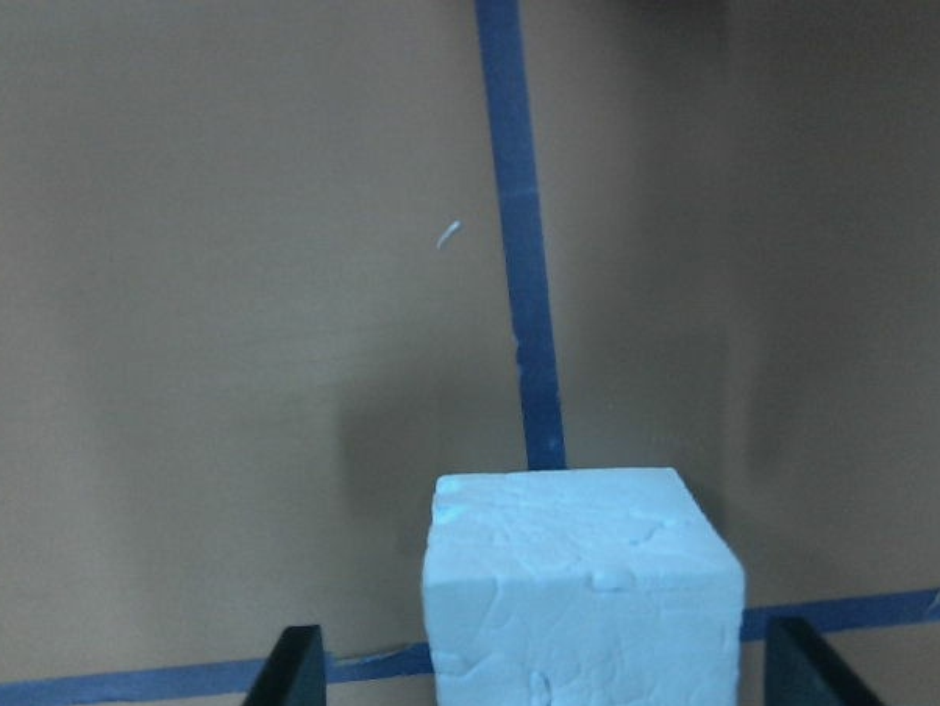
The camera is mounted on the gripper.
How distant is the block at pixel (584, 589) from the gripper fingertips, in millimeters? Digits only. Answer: 34
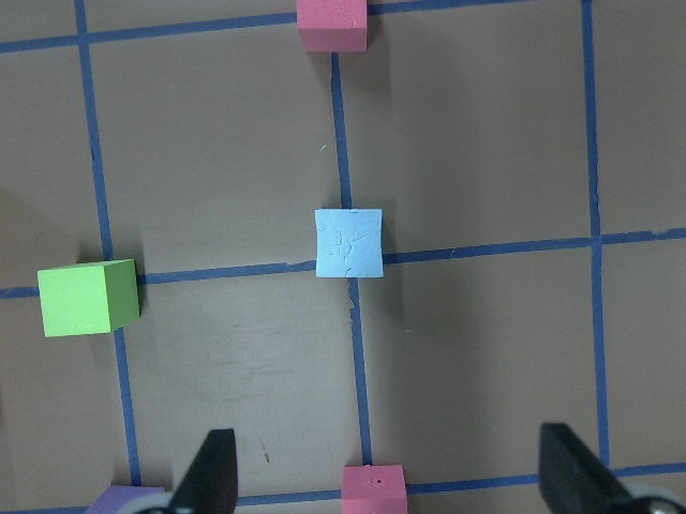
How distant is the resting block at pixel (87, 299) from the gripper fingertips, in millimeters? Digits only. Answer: 368
